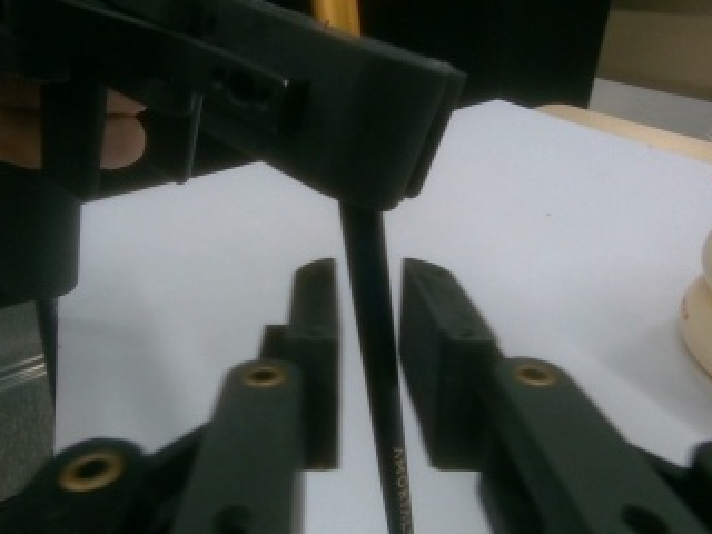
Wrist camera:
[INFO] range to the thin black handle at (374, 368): 8.6 cm
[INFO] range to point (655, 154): 42.9 cm
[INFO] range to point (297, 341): 7.6 cm
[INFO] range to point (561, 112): 58.1 cm
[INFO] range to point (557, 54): 112.8 cm
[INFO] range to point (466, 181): 40.8 cm
